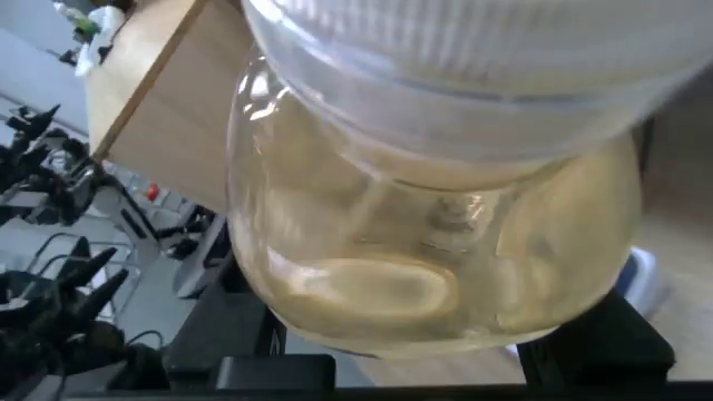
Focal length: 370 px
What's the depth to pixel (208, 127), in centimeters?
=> Approximately 68.2 cm.
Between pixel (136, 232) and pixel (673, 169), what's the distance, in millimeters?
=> 1961 mm
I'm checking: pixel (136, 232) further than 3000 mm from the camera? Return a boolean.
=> false
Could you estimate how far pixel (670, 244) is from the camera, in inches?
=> 10.5 in.
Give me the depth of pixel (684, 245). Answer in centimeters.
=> It's 26.1 cm away.
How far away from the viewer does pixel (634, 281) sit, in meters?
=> Roughly 0.269 m from the viewpoint.
